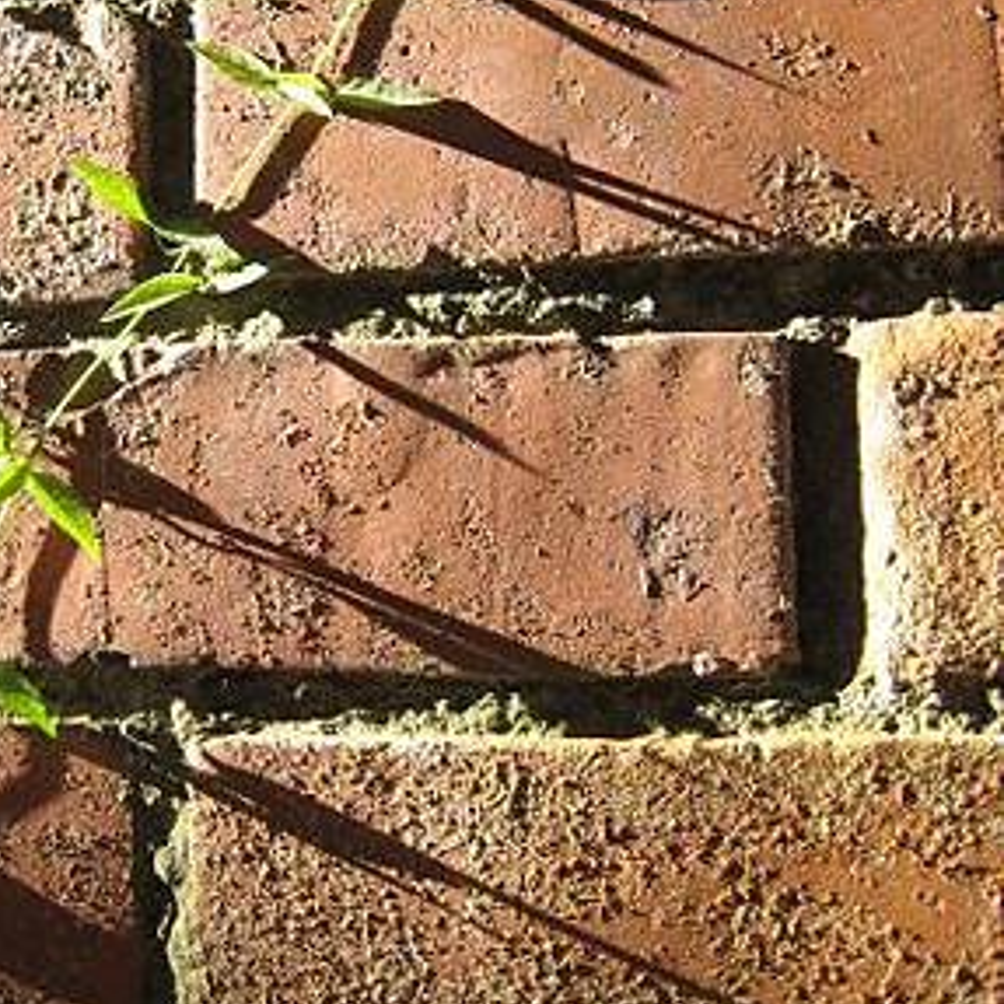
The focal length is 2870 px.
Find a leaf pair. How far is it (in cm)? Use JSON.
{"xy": [316, 85], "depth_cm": 52.2}
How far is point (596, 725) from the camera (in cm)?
50.0
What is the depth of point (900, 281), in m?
0.499
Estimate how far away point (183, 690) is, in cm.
51.6
